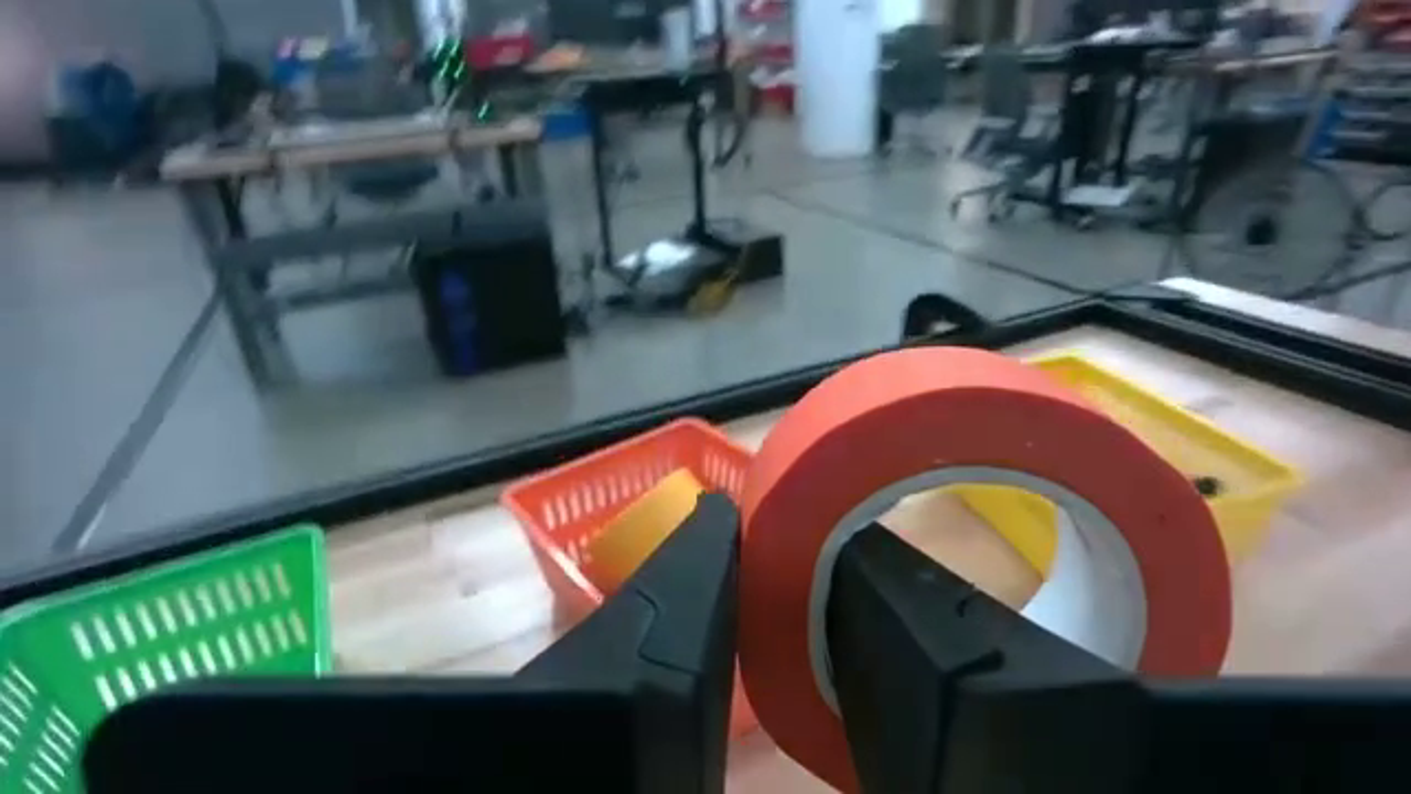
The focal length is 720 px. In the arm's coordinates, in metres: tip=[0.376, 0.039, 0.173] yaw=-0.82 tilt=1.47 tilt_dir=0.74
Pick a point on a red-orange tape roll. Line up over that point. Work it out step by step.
Red-orange tape roll: pixel (929, 417)
Where the gripper would land: (777, 529)
Gap right in the image ≈ 0.015 m
Gap up in the image ≈ -0.014 m (measured parallel to the ground, though from here the point appears above the landing spot)
Image right, in the arm's axes = (cos(yaw), sin(yaw)) = (cos(-0.82), sin(-0.82)) = (0.682, -0.731)
Image up, in the arm's axes = (-sin(yaw), cos(yaw)) = (0.731, 0.682)
Move = gap right × image right + gap up × image up = 0.015 × (0.682, -0.731) + (-0.014) × (0.731, 0.682) = (0.000, -0.021) m
Goal = tip + move = (0.376, 0.039) + (0.000, -0.021) = (0.376, 0.018) m
Length of the move = √(0.000² + (-0.021)²) = 0.021 m
Already lined up (within 0.02 m)? 0.021 ≥ 0.02, so no
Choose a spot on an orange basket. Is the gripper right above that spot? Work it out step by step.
Orange basket: pixel (565, 499)
Where the gripper would land: (777, 529)
Gap right in the image ≈ -0.076 m
Gap up in the image ≈ 0.208 m
Image right, in the arm's axes = (cos(yaw), sin(yaw)) = (cos(-0.82), sin(-0.82)) = (0.682, -0.731)
Image up, in the arm's axes = (-sin(yaw), cos(yaw)) = (0.731, 0.682)
Move = gap right × image right + gap up × image up = -0.076 × (0.682, -0.731) + 0.208 × (0.731, 0.682) = (0.100, 0.197) m
Goal = tip + move = (0.376, 0.039) + (0.100, 0.197) = (0.476, 0.236) m
Length of the move = √(0.100² + 0.197²) = 0.221 m
Lined up (within 0.02 m)? 0.221 ≥ 0.02, so no
